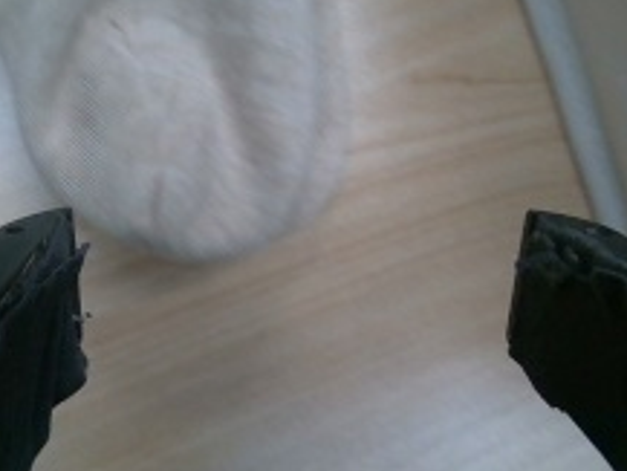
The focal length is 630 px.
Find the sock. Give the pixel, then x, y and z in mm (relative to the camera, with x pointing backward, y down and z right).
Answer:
(186, 79), at (-158, -40, -33)

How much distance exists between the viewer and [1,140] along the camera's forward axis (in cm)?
14.4

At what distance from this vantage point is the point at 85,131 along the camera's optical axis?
5.92 inches

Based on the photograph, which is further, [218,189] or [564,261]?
[218,189]

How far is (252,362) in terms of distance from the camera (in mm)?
164

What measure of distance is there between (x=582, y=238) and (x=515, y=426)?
0.114 meters

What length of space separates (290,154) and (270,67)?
0.076 feet

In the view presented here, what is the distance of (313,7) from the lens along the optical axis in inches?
6.63

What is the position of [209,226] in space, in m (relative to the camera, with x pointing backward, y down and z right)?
(-0.160, -0.002, -0.027)

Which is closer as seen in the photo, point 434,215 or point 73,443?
point 73,443

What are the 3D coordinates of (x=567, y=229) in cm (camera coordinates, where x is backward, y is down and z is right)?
(-9.5, -0.1, 3.6)

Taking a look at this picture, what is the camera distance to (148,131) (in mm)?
155

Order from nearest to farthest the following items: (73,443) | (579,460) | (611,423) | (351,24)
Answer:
(611,423) → (73,443) → (351,24) → (579,460)

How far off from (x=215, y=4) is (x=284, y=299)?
7.9 centimetres

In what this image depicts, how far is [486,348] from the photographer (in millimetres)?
186

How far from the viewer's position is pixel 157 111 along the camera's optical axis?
0.512ft

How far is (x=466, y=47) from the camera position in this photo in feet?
0.600
